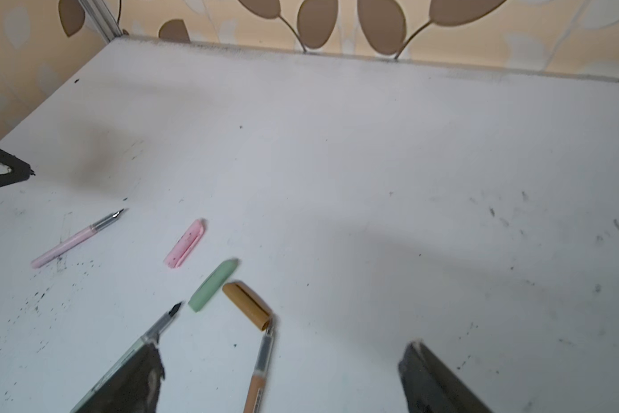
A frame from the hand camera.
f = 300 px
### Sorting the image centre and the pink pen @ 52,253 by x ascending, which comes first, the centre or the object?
The object

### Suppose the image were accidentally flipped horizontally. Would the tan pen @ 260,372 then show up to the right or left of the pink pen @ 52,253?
Left

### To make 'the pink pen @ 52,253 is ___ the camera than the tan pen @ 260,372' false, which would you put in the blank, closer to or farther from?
Closer to

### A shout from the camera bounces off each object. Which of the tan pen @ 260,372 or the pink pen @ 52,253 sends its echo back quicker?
The tan pen

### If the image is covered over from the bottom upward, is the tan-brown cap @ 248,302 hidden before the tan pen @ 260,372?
No

